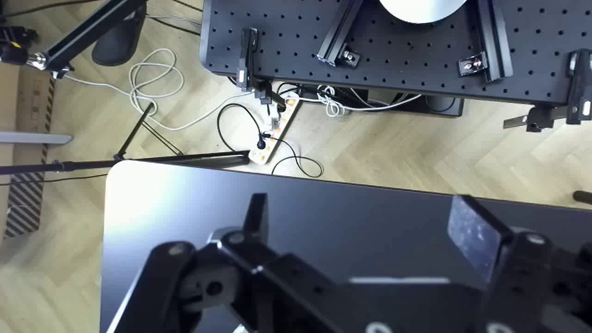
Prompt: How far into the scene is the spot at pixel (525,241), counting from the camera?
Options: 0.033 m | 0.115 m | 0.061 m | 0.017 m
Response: 0.115 m

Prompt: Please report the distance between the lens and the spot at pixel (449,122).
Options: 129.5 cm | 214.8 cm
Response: 129.5 cm

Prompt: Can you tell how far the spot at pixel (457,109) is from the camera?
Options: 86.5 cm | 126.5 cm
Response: 126.5 cm

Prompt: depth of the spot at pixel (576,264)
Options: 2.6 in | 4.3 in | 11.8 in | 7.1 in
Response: 4.3 in

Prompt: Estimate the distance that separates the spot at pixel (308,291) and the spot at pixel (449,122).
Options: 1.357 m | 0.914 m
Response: 1.357 m

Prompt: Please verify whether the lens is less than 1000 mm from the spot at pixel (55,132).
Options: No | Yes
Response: No

